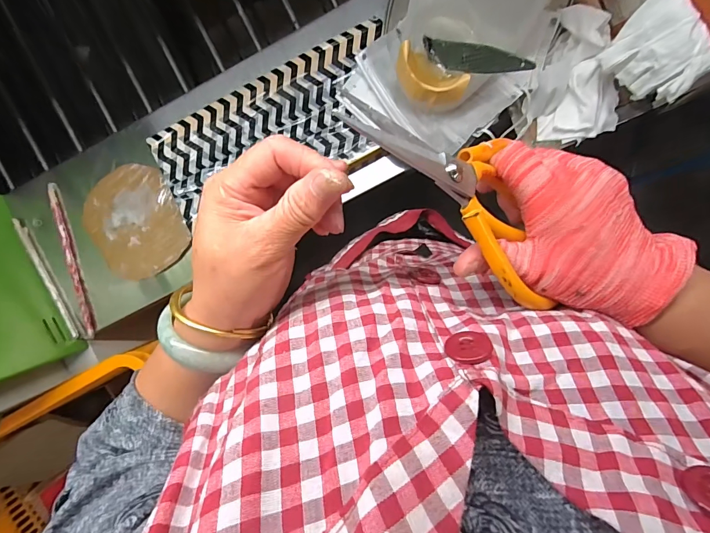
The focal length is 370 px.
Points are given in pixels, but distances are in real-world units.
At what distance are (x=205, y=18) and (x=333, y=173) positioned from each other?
0.84 metres

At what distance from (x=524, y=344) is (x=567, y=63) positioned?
413 mm

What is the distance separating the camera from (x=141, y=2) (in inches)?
31.34

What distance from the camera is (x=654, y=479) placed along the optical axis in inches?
6.09

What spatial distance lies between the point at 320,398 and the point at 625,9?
553mm

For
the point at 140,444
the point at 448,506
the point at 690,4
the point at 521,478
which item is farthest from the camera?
the point at 690,4

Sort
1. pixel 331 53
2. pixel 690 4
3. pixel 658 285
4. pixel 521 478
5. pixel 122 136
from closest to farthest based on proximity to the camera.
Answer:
pixel 521 478
pixel 658 285
pixel 690 4
pixel 331 53
pixel 122 136

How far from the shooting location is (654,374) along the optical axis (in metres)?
0.19

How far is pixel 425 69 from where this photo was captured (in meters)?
0.43

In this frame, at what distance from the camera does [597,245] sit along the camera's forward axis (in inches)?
8.16

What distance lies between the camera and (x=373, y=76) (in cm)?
46.5

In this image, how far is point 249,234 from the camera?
18.2cm

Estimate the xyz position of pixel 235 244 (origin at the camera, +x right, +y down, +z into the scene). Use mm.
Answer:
(-59, -11, 183)

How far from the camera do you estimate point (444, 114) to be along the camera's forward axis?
0.47 metres

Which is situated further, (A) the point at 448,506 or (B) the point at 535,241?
(B) the point at 535,241

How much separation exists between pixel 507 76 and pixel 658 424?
1.375 ft

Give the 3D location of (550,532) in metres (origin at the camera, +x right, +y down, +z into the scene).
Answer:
(0.082, 0.112, 0.157)

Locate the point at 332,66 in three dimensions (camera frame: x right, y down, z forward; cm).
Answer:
(-3.0, -26.0, 48.4)

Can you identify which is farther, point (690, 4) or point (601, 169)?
point (690, 4)

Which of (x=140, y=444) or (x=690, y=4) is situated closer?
(x=140, y=444)

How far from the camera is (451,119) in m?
0.46

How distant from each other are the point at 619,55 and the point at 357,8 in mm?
326

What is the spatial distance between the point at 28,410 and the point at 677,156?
1435 mm
